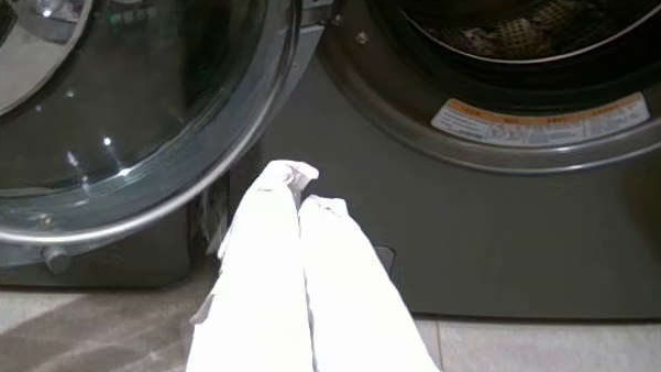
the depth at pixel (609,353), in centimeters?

approximately 108.9 centimeters

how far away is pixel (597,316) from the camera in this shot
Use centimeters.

approximately 110.4 centimeters

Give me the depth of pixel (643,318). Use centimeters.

approximately 112.6 centimeters

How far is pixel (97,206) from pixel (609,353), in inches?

approximately 32.1 inches

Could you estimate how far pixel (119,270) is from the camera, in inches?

approximately 39.7 inches

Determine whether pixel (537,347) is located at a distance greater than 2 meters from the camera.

no

